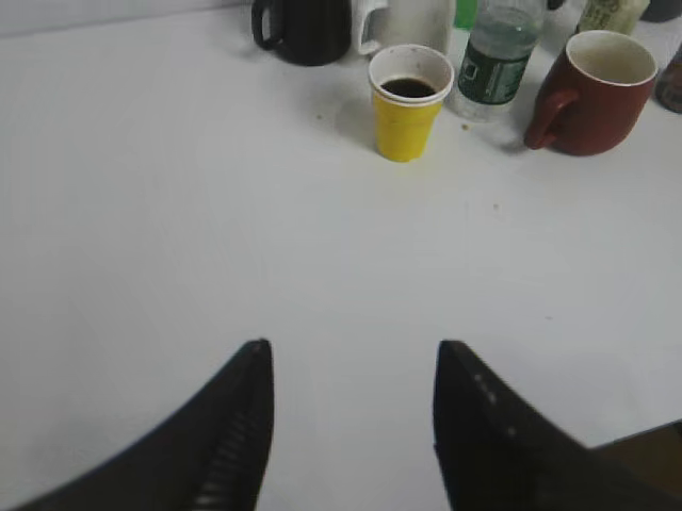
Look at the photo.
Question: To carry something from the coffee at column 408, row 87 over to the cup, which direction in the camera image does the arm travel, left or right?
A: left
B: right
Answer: B

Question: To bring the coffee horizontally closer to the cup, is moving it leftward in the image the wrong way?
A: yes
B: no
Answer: A

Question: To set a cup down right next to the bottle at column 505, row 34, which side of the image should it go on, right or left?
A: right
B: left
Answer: A

